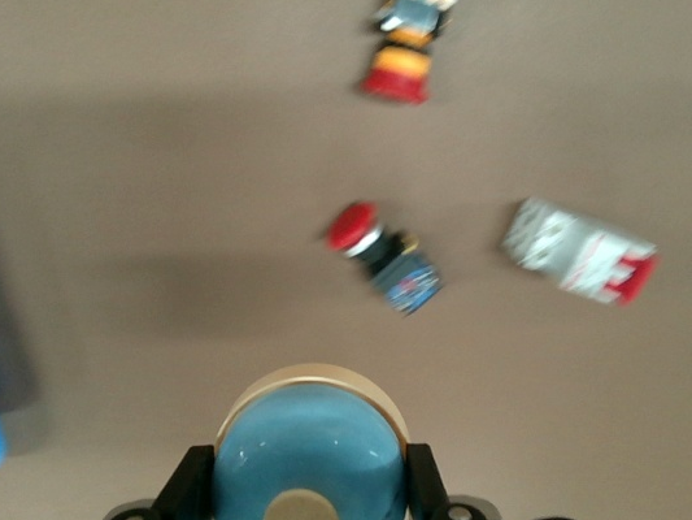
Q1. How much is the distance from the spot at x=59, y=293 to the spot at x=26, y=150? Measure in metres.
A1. 0.099

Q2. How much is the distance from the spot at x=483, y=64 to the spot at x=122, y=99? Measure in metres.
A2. 0.224

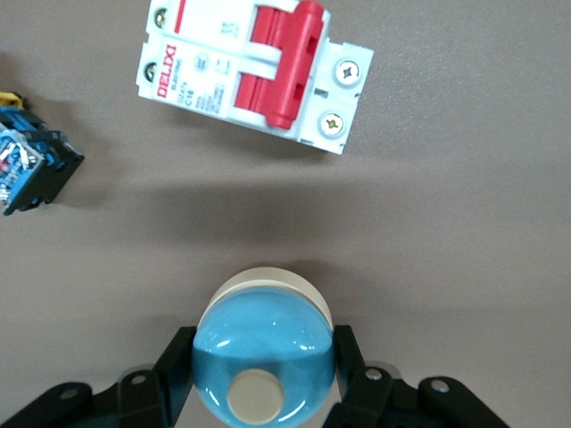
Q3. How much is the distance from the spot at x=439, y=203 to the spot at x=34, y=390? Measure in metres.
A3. 0.245

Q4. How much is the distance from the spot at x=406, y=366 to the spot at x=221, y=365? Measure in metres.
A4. 0.108

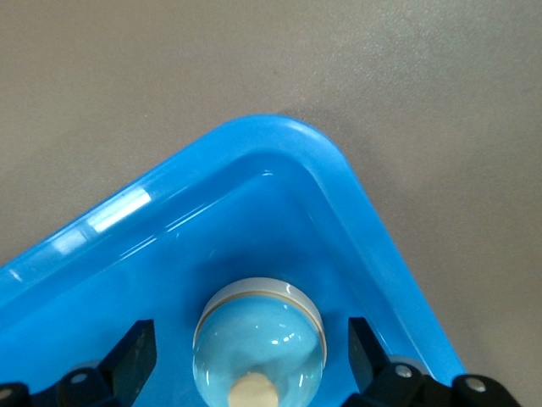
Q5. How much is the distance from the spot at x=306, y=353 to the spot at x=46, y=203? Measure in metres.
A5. 0.143

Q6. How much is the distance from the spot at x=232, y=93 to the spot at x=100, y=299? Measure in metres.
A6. 0.121

